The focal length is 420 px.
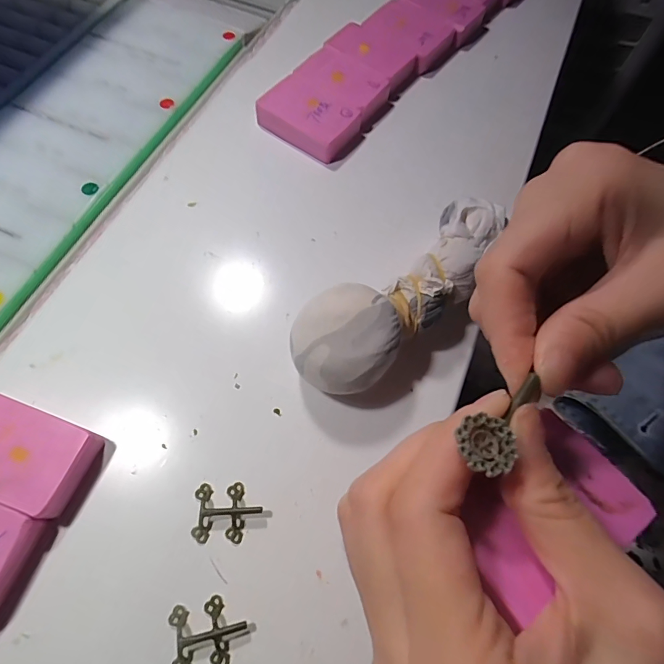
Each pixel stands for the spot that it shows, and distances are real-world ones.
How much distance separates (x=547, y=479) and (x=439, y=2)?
0.430 meters

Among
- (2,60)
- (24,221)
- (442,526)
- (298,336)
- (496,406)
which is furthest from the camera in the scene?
(2,60)

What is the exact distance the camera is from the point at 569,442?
0.145 m

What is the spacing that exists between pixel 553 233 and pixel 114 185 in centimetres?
28.4

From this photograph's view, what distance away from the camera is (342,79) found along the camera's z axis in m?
0.330

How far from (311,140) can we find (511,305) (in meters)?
0.239

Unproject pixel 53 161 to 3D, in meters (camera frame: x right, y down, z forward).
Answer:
(-0.196, -0.121, 0.293)

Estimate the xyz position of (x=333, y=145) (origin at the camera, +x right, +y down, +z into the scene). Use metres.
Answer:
(0.001, -0.137, 0.309)

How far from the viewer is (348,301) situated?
0.709 ft

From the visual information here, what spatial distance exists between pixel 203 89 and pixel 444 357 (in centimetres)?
28.8

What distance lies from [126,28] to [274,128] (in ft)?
0.572

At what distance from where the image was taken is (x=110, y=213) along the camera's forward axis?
0.290m

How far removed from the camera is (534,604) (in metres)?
0.103

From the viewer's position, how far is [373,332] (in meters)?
0.212

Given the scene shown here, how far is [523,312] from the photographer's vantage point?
0.417 feet

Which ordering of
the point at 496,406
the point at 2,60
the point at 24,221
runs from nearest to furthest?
the point at 496,406 < the point at 24,221 < the point at 2,60

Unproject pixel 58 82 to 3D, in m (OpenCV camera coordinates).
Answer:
(-0.216, -0.198, 0.329)

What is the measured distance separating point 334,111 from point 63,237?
0.211 metres

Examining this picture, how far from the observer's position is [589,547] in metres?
0.098

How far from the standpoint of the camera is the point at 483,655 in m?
0.083

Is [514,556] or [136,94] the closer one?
[514,556]

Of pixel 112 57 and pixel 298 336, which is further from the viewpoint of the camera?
pixel 112 57
